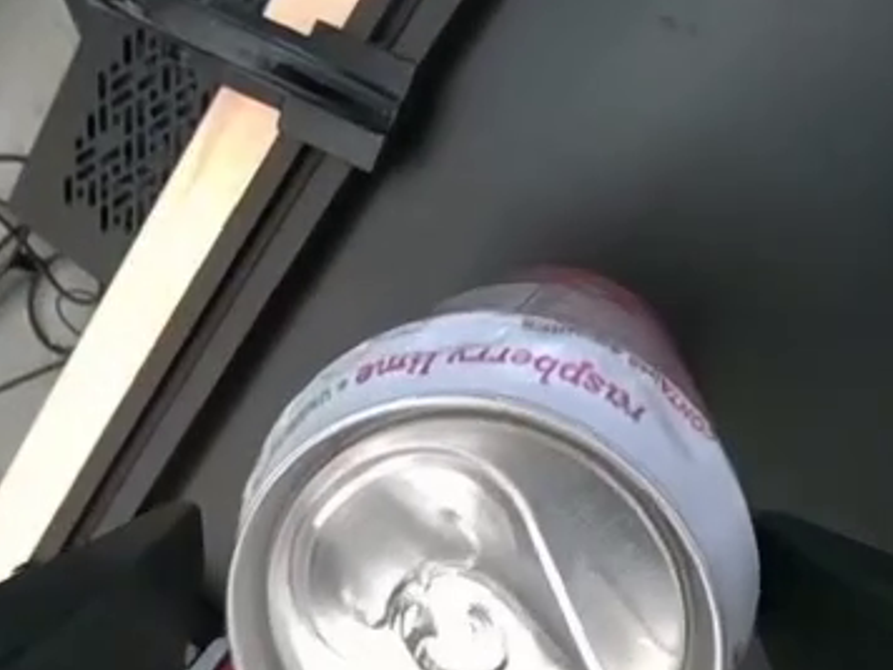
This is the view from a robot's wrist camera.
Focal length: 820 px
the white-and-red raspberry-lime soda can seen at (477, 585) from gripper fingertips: 2.6cm
